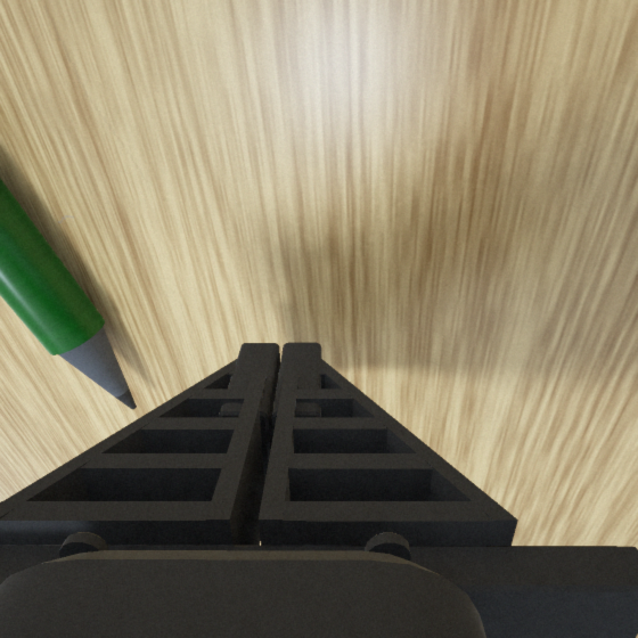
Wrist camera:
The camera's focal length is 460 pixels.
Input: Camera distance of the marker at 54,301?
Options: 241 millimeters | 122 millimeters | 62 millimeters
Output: 122 millimeters
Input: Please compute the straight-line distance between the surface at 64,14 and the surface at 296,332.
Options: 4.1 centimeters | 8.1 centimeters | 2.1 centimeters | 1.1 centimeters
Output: 8.1 centimeters
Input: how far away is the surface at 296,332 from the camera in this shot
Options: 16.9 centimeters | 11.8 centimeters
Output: 11.8 centimeters
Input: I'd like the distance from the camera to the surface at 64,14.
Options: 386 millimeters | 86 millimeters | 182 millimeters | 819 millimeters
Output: 86 millimeters
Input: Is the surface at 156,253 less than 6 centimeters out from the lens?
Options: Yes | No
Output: No
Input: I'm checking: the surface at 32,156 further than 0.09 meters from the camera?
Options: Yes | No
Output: Yes
